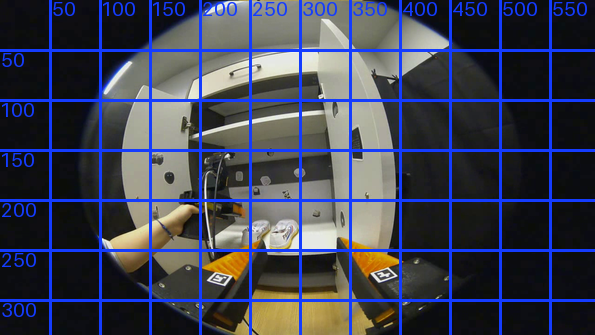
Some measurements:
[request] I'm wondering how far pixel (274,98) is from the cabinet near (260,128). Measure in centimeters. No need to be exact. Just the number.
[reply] 23
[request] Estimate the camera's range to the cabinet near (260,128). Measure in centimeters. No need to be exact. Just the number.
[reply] 50
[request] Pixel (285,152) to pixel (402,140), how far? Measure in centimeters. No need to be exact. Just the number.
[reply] 79
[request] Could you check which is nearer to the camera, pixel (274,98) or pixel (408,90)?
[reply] pixel (274,98)
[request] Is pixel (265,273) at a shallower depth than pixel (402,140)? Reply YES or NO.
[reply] YES
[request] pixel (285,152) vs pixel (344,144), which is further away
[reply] pixel (285,152)
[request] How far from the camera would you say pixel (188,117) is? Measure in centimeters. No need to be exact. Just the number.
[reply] 44
